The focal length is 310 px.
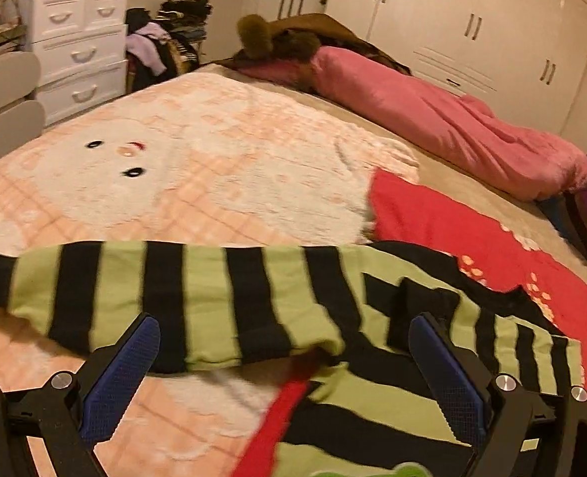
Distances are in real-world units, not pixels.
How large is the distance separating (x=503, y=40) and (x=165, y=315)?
9.508ft

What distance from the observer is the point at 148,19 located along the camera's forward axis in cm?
121.8

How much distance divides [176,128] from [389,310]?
477 mm

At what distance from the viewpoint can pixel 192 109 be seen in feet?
1.978

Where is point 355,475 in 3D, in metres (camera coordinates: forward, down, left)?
(0.166, 0.166, -0.045)

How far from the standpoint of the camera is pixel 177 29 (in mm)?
1613

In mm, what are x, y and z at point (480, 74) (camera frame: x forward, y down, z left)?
(1966, -1357, -1587)

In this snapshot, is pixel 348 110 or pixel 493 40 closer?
pixel 348 110

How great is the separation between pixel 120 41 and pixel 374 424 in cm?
167.4

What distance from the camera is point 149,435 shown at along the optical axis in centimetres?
17.6

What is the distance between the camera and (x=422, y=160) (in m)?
0.724

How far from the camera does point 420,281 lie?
13.93 inches

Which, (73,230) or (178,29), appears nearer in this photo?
(73,230)

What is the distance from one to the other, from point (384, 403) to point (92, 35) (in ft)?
5.137

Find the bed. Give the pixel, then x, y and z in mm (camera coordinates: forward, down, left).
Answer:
(192, 193), at (395, -60, 135)

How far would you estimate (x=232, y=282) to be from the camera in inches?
11.70

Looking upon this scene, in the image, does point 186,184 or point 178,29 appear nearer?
point 186,184

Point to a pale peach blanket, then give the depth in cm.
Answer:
[123,174], 38.8 cm

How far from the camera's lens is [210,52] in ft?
8.056
